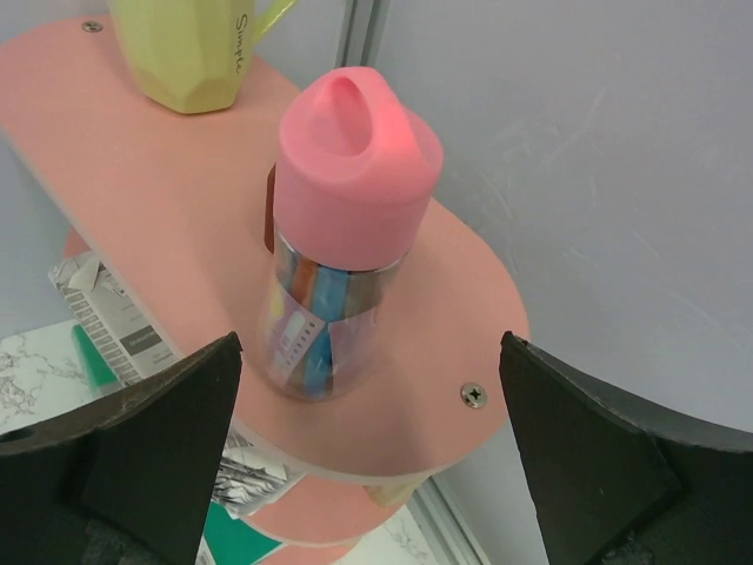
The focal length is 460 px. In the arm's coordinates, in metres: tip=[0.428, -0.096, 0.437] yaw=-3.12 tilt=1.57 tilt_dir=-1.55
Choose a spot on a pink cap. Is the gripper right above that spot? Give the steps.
Pink cap: pixel (359, 159)
Going straight down, the gripper lands at: (368, 347)
Error right in the picture ≈ -0.016 m
Error up in the picture ≈ 0.005 m
Picture right, in the arm's axes = (cos(yaw), sin(yaw)) = (cos(-3.12), sin(-3.12)) = (-1.000, -0.022)
Picture up, in the arm's axes = (-sin(yaw), cos(yaw)) = (0.022, -1.000)
Move = error right * picture right + error up * picture up = -0.016 * (-1.000, -0.022) + 0.005 * (0.022, -1.000) = (0.016, -0.005) m
Target = tip + move = (0.428, -0.096) + (0.016, -0.005) = (0.444, -0.101) m
Distance to move = sqrt(0.016^2 + (-0.005)^2) = 0.017 m
Lined up (within 0.02 m)? 0.017 < 0.02, so yes
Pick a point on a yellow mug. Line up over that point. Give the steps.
Yellow mug: pixel (186, 47)
Going straight down, the gripper lands at: (368, 347)
Error right in the picture ≈ -0.101 m
Error up in the picture ≈ 0.179 m
Picture right, in the arm's axes = (cos(yaw), sin(yaw)) = (cos(-3.12), sin(-3.12)) = (-1.000, -0.022)
Picture up, in the arm's axes = (-sin(yaw), cos(yaw)) = (0.022, -1.000)
Move = error right * picture right + error up * picture up = -0.101 * (-1.000, -0.022) + 0.179 * (0.022, -1.000) = (0.105, -0.177) m
Target = tip + move = (0.428, -0.096) + (0.105, -0.177) = (0.533, -0.273) m
Distance to move = sqrt(0.105^2 + (-0.177)^2) = 0.206 m
Lined up to begin with (within 0.02 m)? 0.206 >= 0.02, so no
